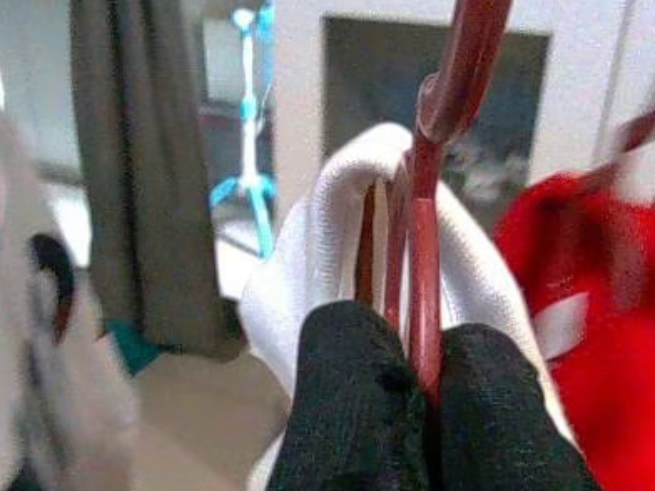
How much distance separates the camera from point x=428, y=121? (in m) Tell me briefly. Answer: Looks like 0.083 m.
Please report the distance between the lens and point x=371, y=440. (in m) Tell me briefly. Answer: Estimated at 0.064 m.
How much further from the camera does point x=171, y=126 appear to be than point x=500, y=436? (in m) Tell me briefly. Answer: Estimated 1.127 m.
